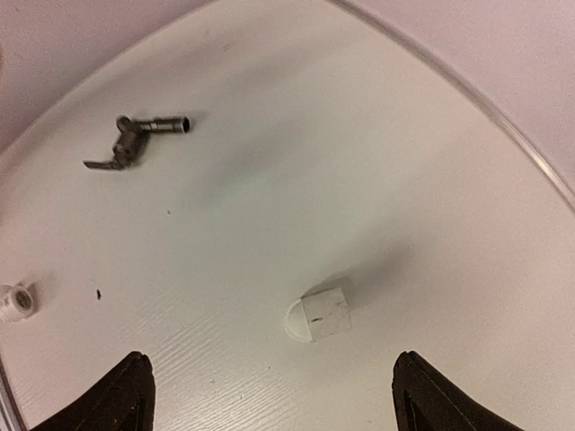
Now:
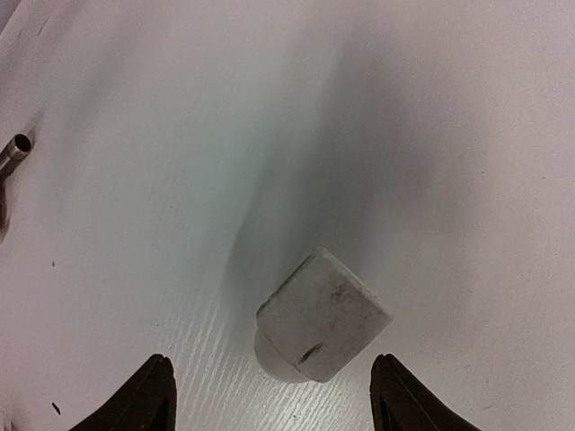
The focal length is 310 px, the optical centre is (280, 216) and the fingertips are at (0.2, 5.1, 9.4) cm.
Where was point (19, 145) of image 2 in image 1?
[184, 125]
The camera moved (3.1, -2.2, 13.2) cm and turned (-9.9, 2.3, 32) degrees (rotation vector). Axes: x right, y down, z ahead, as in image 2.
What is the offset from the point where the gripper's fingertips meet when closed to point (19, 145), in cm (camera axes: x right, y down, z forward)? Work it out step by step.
In image 1: (184, 125)
Lens distortion: too large to triangulate
Depth: about 18.3 cm
Right of the camera: about -21.0 cm
Down from the camera: about -5.7 cm
Offset = (right, down, depth) - fingertips = (-21.0, -5.7, 18.3) - (0.2, 5.1, 9.4) = (-21.2, -10.8, 8.9) cm
Would closing now pinch that exact spot? no
